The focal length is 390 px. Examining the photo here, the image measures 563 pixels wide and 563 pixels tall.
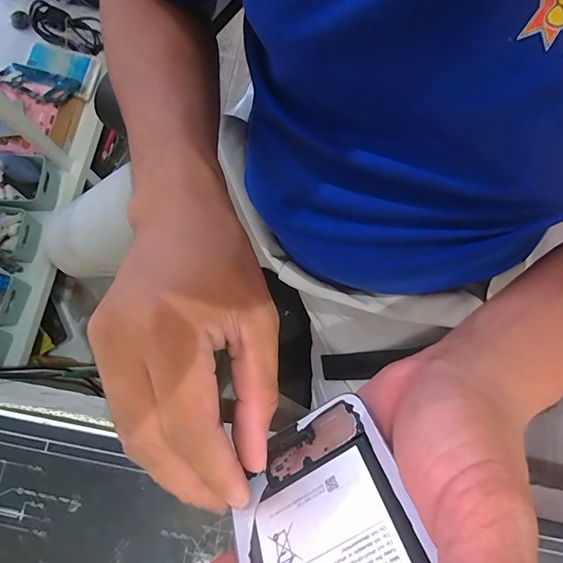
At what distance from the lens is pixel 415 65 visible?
0.588ft

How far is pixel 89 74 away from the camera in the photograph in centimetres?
88.0

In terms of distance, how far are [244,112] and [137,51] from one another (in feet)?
0.695

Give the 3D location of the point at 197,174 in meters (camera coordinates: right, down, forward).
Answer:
(-0.047, -0.060, 0.212)

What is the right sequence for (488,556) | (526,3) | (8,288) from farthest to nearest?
(8,288) > (526,3) > (488,556)

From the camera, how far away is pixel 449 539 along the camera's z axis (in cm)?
11.1

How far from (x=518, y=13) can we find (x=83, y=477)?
0.360 meters

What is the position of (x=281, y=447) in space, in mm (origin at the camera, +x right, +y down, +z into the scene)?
(0, 77, 182)

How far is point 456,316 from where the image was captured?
401 millimetres

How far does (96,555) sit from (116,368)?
20.6 centimetres

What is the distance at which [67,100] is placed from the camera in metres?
0.860

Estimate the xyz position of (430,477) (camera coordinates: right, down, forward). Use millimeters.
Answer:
(46, 61, 123)

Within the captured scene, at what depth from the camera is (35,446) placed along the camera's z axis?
11.08 inches

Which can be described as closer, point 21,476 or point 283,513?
point 283,513

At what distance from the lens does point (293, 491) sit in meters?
0.165

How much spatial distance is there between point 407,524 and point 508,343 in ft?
0.320

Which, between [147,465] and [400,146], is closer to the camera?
[147,465]

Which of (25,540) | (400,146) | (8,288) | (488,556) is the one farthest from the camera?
(8,288)

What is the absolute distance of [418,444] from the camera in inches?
5.22

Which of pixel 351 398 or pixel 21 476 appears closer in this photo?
pixel 351 398

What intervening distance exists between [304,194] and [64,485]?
0.915 ft

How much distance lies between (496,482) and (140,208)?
0.197 metres

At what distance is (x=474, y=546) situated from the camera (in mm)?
104
